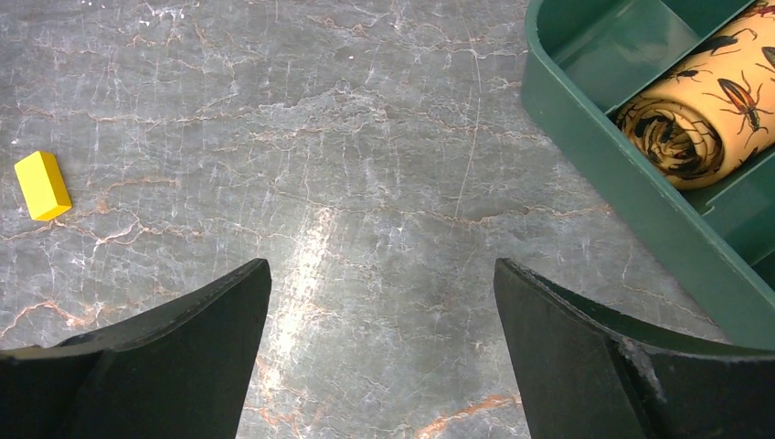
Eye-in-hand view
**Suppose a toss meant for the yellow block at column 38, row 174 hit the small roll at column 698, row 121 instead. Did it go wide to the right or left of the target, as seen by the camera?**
right

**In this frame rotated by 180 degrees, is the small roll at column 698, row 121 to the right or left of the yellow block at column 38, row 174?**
left

